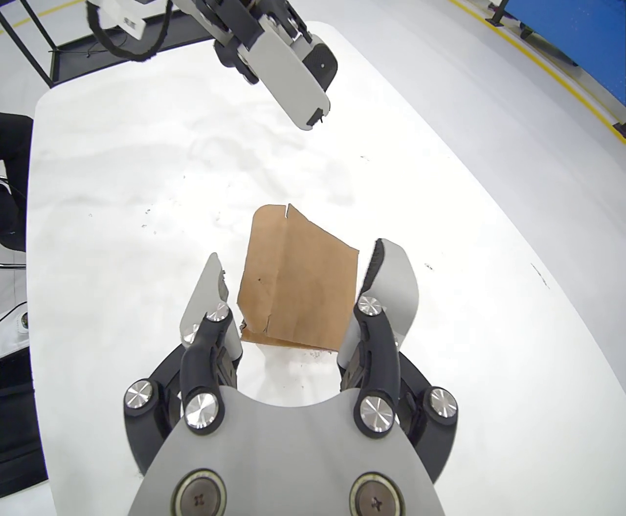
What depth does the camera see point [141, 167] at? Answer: 32.2cm or so.
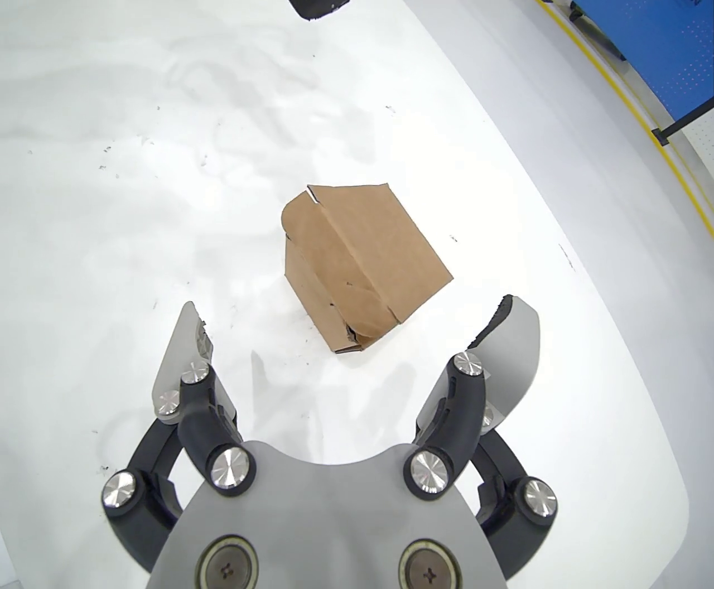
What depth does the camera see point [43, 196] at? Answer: 22.3cm or so.
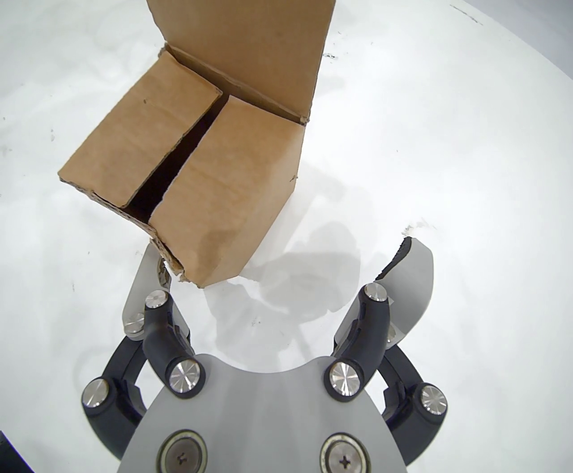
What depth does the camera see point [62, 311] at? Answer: 16.9cm or so.
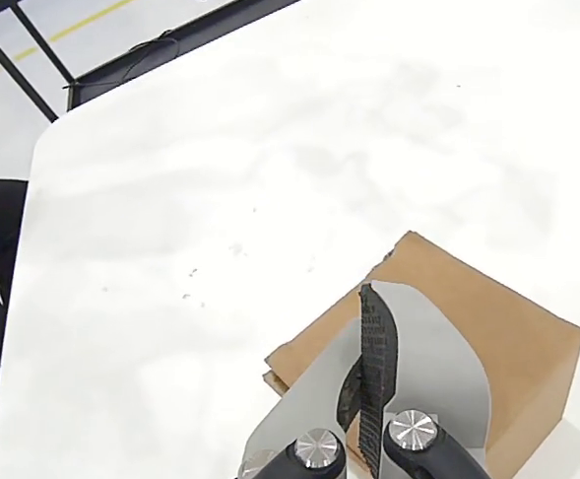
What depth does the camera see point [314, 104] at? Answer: 44.3cm or so.
